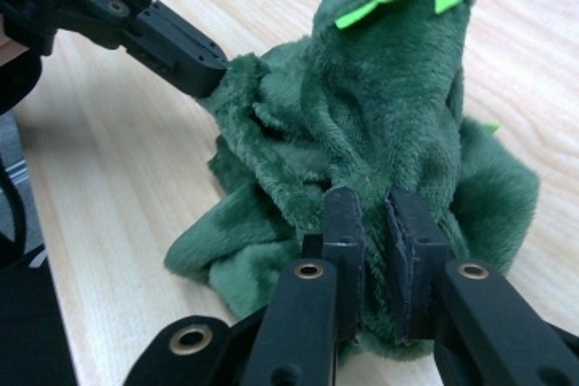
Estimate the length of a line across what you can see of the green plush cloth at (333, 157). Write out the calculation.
Physical size: about 12.8 cm
Edges: (222, 133), (535, 203)
Size in the image = sqrt((535 - 222)^2 + (203 - 133)^2) = 321 px
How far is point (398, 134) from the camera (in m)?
0.10
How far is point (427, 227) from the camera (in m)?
0.08
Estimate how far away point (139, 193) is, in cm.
20.4
